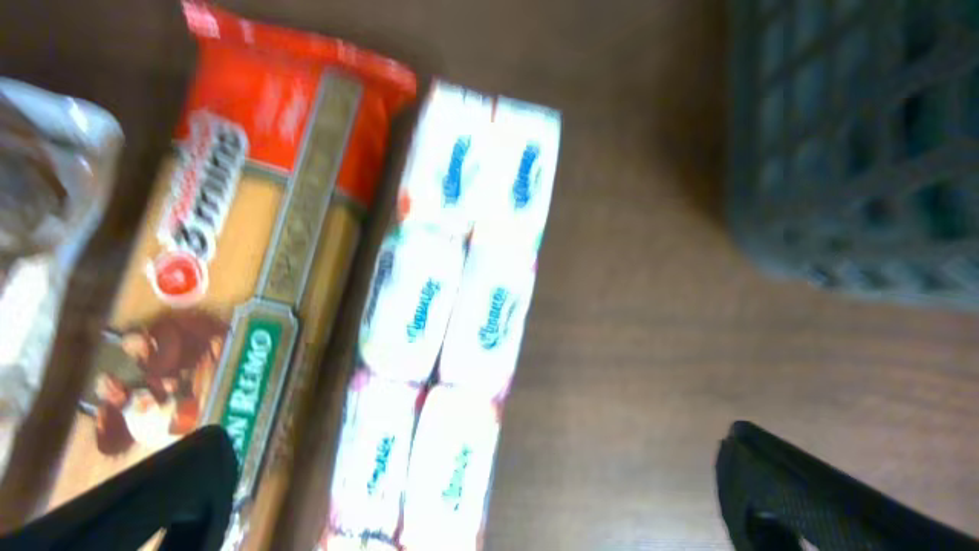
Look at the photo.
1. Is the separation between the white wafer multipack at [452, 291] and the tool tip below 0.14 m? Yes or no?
yes
